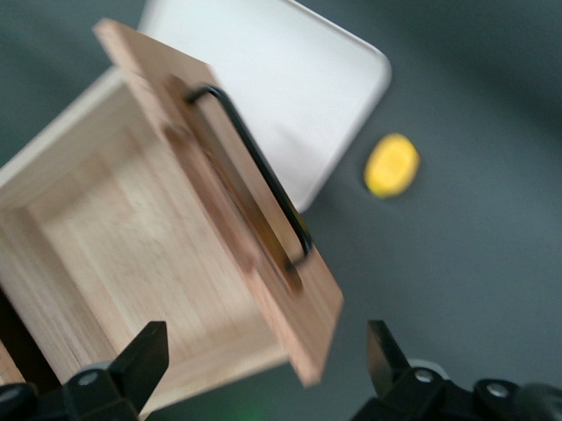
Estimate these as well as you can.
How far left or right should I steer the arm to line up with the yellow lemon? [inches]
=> 5.9 to the right
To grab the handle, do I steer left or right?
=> right
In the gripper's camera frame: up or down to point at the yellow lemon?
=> up
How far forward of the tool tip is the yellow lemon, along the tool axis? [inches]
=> 12.0
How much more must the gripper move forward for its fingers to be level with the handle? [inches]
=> 3.9
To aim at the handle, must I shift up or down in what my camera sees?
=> up
